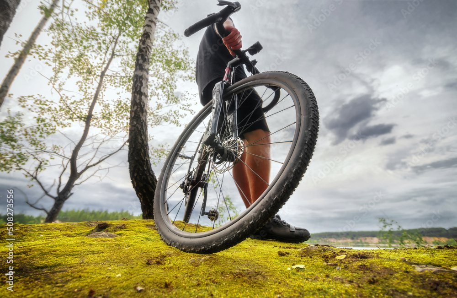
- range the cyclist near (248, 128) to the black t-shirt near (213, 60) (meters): 0.48
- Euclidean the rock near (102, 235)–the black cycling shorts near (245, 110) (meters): 0.96
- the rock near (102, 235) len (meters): 0.15
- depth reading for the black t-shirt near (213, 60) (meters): 1.37
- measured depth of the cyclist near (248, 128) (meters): 1.28
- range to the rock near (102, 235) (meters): 1.02
